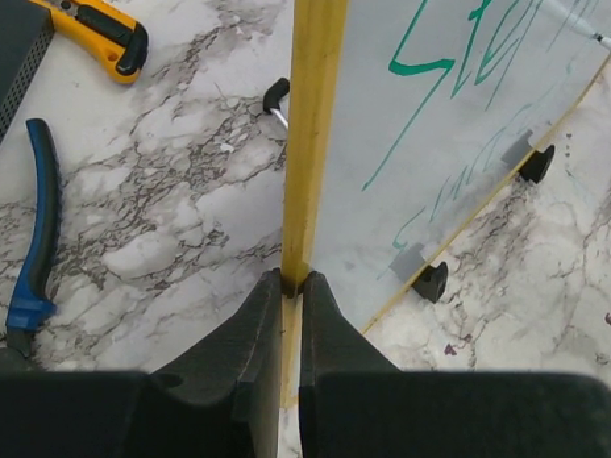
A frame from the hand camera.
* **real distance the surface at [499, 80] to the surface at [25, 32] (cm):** 24.6
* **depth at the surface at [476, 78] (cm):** 13.9
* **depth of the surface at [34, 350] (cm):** 25.9
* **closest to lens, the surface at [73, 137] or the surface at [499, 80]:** surface at [499, 80]
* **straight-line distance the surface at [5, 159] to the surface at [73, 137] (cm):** 3.6
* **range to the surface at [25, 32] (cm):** 27.4
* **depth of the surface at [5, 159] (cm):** 27.6
